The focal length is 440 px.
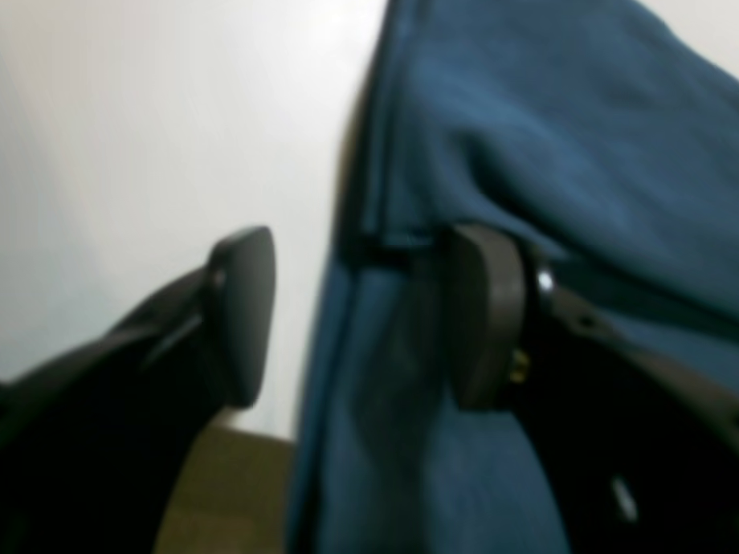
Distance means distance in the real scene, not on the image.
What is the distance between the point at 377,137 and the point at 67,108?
79 millimetres

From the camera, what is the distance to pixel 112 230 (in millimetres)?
113

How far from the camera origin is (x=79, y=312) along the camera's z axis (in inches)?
4.41

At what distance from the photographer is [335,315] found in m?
0.12

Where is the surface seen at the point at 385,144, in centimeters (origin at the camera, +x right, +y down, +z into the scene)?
(0.4, -3.6, 11.9)

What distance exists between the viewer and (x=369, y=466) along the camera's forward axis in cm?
11.6

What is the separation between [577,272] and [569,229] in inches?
0.59

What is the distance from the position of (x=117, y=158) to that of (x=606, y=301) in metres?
0.15

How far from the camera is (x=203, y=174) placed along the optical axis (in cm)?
11.8

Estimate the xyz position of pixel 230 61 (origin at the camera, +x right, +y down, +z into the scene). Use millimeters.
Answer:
(-38, -58, 118)

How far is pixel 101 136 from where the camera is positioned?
111 mm

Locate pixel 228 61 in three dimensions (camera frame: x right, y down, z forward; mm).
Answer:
(-38, -58, 118)

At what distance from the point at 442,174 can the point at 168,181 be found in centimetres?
7.3

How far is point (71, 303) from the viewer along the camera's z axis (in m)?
0.11

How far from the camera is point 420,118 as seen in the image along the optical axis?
0.383 feet

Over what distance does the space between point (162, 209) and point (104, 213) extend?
14mm

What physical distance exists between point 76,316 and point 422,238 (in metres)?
0.09

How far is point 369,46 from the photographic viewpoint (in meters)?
0.13
